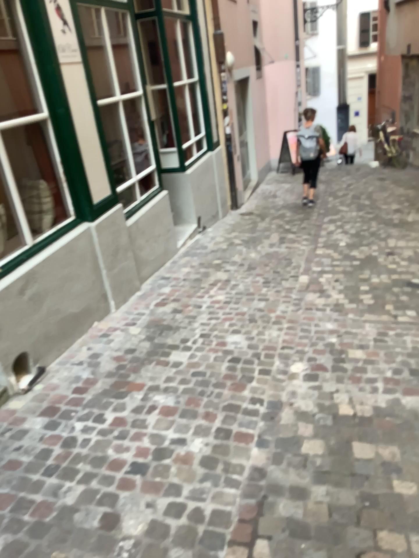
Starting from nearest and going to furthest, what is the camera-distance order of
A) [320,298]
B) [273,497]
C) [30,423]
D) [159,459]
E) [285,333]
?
[273,497]
[159,459]
[30,423]
[285,333]
[320,298]

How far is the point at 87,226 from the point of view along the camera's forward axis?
343cm

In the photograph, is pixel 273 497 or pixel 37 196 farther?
pixel 37 196

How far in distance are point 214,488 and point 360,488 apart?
23.6 inches

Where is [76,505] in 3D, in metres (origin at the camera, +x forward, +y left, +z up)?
(1.90, 0.54, -0.96)

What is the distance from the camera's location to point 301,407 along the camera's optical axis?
2.42 meters

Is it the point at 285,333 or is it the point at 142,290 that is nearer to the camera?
the point at 285,333

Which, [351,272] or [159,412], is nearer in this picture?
[159,412]

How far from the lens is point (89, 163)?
3.47 m

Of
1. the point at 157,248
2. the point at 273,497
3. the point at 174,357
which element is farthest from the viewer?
the point at 157,248

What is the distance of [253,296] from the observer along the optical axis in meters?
3.92

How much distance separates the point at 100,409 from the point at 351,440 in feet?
4.28

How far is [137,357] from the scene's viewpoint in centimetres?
305

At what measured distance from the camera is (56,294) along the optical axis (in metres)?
3.04

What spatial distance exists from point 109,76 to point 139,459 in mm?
3302

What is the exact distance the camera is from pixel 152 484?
1.98 m

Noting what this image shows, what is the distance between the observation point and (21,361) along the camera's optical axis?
272 centimetres

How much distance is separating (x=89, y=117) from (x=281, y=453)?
2671 mm

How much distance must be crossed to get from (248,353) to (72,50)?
96.5 inches

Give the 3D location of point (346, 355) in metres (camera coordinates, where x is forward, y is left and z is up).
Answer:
(2.89, -0.87, -0.52)

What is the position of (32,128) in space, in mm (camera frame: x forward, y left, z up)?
(2926, 1116, 917)

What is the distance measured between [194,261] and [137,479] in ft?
10.2

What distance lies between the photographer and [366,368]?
2721 millimetres
